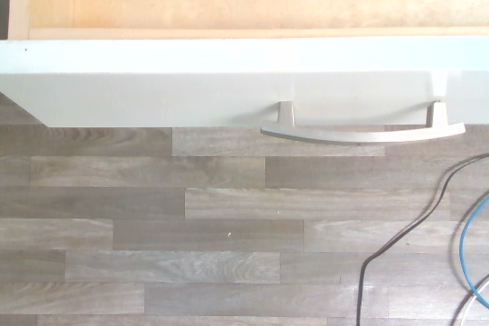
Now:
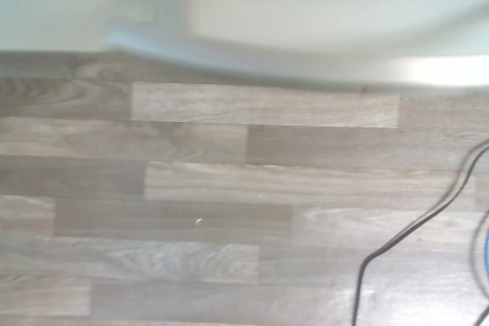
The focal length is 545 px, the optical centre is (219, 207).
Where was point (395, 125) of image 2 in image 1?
[383, 154]
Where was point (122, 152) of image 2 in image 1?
[166, 181]
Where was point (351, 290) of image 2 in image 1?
[355, 286]
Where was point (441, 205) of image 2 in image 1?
[423, 216]
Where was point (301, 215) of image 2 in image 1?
[312, 227]
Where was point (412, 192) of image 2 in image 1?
[400, 206]
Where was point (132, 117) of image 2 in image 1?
[172, 154]
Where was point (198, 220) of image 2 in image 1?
[229, 234]
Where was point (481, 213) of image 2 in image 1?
[455, 221]
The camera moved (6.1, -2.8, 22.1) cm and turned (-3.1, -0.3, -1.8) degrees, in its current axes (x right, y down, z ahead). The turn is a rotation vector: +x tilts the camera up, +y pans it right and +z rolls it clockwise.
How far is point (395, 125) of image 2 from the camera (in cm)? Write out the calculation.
Match in image 1: (383, 154)
Lens distortion: small
With the camera's turn undone = (383, 154) rotated by (3.1, 0.3, 1.8) degrees = (389, 129)
Shift in x = 389 - 395 = -6 px, too small to triangulate
Estimated depth ≈ 89.5 cm
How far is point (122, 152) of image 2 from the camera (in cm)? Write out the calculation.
Match in image 1: (166, 181)
Lens distortion: small
With the camera's turn undone = (166, 181) rotated by (3.1, 0.3, 1.8) degrees = (170, 150)
Shift in x = 170 - 122 = 48 px
Pixels from centre = 170 - 219 = -49 px
Depth = (focal length × move right - pixels from centre × move ahead) / shift = (545 × 6.1 - (-49) × 22.1) / 48 = (3324.5 - (-1082.9)) / 48 = 4407.4 / 48 = 91.8 cm
